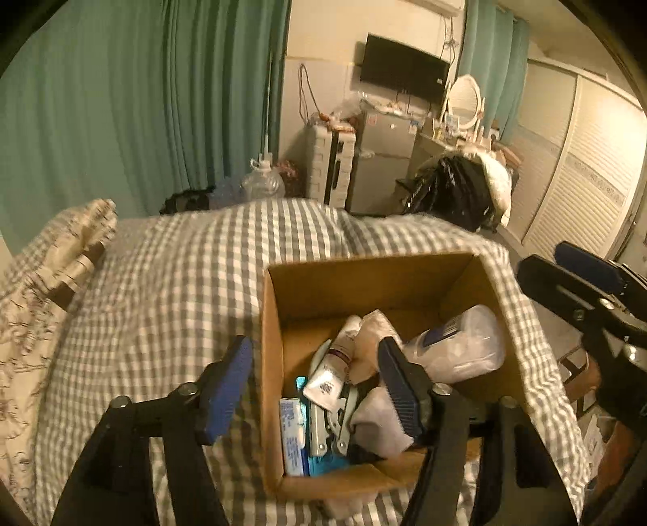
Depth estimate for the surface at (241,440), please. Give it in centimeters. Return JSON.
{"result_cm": 18.2}
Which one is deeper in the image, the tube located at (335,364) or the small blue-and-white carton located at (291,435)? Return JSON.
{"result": "tube"}
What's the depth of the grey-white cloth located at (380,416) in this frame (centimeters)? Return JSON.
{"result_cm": 17.7}
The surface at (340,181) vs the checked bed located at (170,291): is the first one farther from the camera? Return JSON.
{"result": true}
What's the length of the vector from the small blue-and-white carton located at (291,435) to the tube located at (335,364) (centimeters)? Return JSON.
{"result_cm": 7.8}
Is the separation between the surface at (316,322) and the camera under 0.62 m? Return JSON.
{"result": true}
